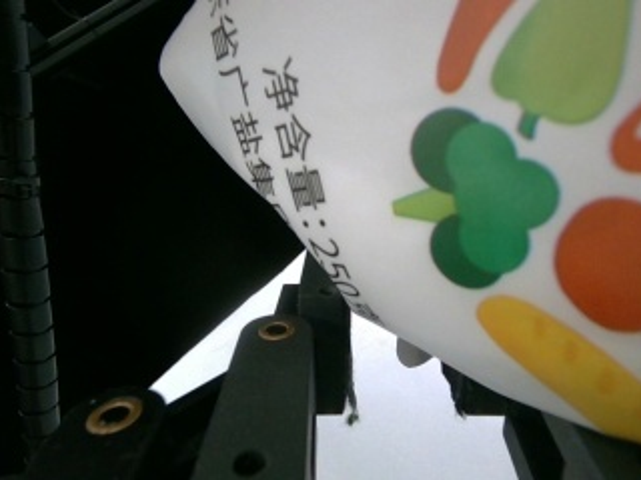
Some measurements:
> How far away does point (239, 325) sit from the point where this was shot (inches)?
15.2in.
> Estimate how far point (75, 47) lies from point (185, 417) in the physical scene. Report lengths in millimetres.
Straight line: 911mm.
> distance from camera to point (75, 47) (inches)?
It's about 31.3in away.
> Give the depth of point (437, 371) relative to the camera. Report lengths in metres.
Estimated at 0.222m.
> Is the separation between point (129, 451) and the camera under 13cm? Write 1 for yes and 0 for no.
1
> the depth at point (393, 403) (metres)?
Somewhere near 0.223m.
